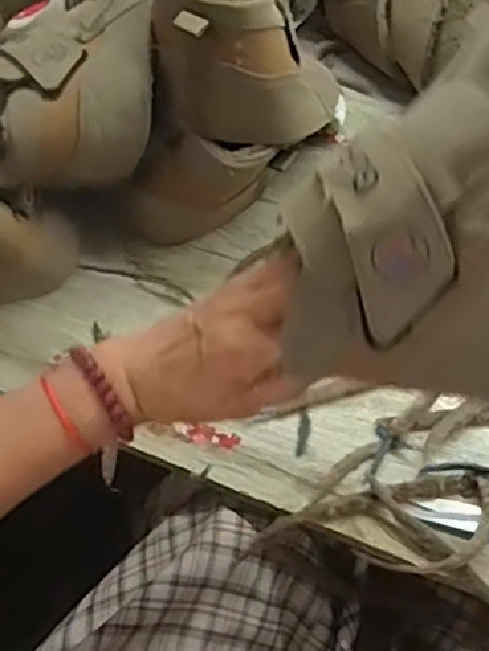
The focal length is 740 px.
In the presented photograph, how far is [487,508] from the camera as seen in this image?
0.51 metres

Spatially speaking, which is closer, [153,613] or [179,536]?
[153,613]

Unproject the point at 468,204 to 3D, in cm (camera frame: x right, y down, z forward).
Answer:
(10.0, -5.4, 32.3)

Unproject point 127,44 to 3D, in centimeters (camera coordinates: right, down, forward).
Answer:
(-8.7, -21.3, 56.7)

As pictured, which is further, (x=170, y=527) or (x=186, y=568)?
(x=170, y=527)

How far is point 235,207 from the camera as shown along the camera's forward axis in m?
0.66

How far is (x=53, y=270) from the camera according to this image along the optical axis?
625 millimetres

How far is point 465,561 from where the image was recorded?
48.6 centimetres

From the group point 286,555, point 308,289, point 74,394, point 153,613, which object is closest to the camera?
point 308,289

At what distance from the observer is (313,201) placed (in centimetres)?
34.3

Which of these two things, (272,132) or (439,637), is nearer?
(439,637)

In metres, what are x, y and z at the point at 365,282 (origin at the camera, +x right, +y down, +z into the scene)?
(0.055, -0.019, 0.335)

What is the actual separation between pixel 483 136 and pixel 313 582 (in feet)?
1.19

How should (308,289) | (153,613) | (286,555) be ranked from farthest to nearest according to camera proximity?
(286,555), (153,613), (308,289)

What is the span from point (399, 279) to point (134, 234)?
15.21 inches

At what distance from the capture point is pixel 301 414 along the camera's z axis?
56.4cm

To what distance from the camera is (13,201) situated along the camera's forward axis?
58.0 cm

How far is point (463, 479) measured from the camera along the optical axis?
20.42 inches

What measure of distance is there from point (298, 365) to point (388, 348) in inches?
1.95

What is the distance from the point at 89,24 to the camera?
0.60m

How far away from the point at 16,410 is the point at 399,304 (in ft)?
0.69

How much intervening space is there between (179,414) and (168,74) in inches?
11.30

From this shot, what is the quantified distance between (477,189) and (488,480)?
0.878 ft
